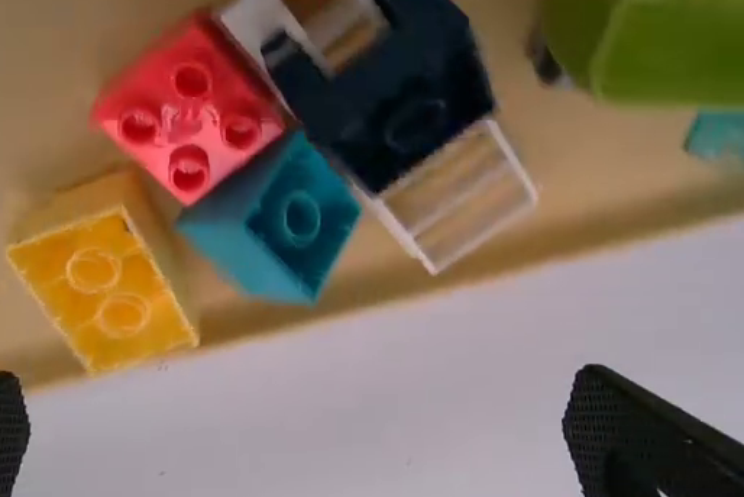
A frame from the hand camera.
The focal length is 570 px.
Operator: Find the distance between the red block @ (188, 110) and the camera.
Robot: Close to 0.130 m.
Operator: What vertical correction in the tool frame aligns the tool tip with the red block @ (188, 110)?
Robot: Just 0.033 m up.
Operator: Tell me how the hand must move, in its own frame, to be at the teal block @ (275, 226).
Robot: The move is 0.006 m left, 0.001 m up and 0.057 m forward.
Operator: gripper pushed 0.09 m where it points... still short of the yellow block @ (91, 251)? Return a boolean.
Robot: False
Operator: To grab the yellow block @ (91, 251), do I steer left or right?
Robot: Left.
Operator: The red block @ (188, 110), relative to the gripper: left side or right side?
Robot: Pretty sure it's left.
